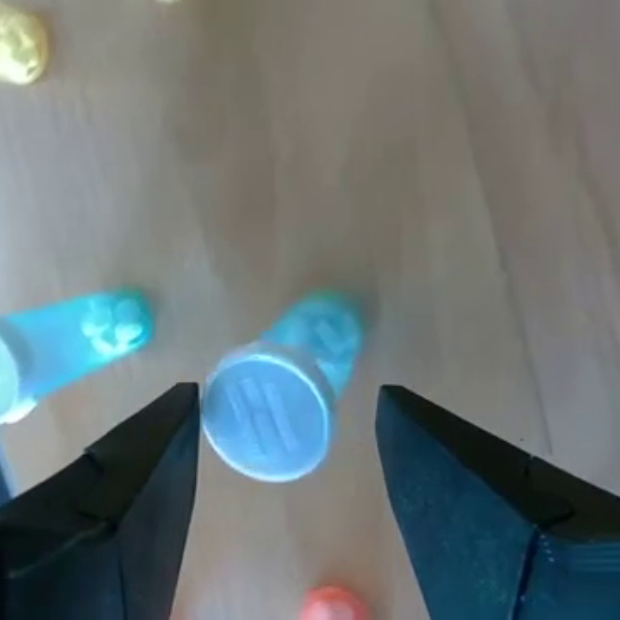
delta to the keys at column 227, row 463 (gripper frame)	Not found
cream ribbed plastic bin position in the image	Not in this picture
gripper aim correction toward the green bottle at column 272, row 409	0.6 cm to the left / 0.6 cm up
